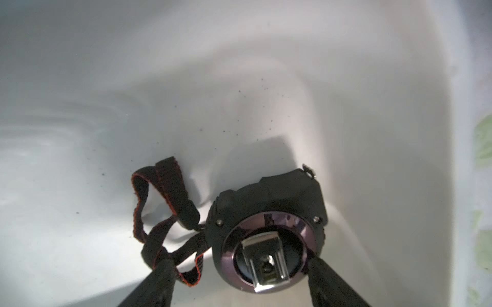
Prompt: Determine whether the gripper is lined up with the strap at (160,191) to a tolerance of 30 millimetres.
Response: no

Prompt: How much do the fingers need to go left or right to get in line with the black tape measure at (268,207)?
Response: right: 14 millimetres

Prompt: Measured only along the gripper's pointing direction, how far away from the fingertips is the strap at (160,191)?
Response: 20 millimetres

